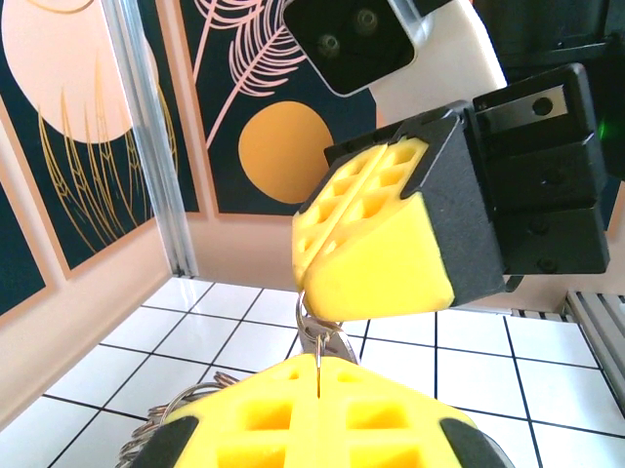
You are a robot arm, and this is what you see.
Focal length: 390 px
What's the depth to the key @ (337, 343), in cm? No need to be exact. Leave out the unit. 11
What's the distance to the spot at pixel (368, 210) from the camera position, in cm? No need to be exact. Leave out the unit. 12
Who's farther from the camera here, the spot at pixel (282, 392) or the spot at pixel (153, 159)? spot at pixel (153, 159)
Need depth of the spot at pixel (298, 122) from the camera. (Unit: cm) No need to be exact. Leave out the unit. 64
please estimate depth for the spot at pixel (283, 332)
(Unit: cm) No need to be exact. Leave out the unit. 59
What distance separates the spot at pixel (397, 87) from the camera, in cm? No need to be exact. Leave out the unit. 16
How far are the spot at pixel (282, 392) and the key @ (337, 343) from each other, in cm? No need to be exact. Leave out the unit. 4
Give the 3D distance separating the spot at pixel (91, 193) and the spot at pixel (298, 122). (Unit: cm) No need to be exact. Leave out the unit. 35
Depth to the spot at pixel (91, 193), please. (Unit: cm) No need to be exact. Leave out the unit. 61
